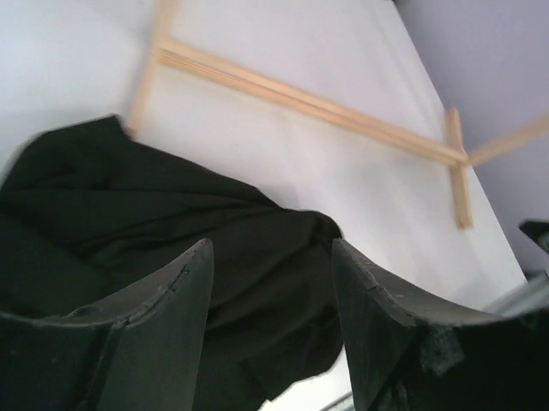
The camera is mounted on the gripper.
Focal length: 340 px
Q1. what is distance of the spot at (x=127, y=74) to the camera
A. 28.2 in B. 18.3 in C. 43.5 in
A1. B

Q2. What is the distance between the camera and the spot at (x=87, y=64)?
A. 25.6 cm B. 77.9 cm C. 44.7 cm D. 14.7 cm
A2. C

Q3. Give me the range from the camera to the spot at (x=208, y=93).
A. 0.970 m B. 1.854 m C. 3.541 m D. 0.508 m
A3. D

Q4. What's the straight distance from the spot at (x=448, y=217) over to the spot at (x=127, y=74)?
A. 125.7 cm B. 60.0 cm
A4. B

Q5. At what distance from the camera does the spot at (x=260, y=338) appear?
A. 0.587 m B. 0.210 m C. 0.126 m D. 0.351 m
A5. D

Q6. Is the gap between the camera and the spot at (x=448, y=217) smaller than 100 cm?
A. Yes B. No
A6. A

